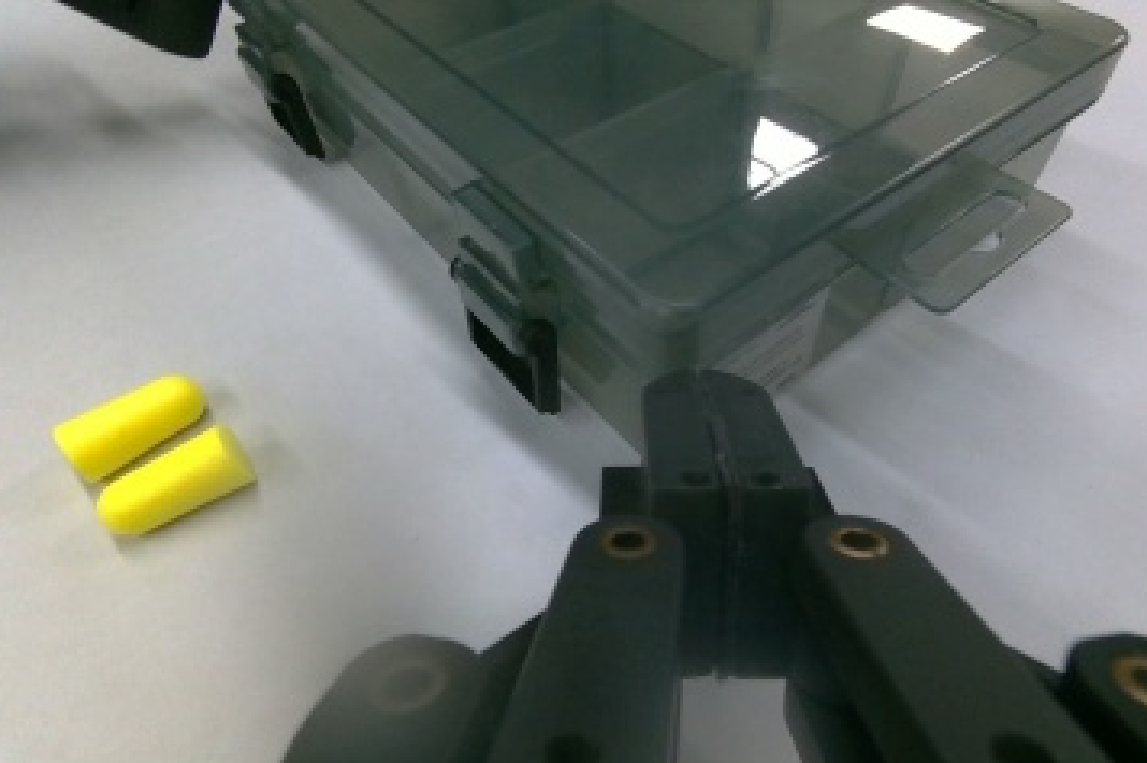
Measured against the box at (691, 175), does the yellow foam earplug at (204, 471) sit left or right in the frame? -> left
Against the lid, is the yellow foam earplug positioned right or left in this shot? -> left
Direction in the image for moving the lid to the yellow foam earplug? Answer up or down. -> down
To reach the yellow foam earplug in this image, which way should the box at (691, 175) go vertically? -> down
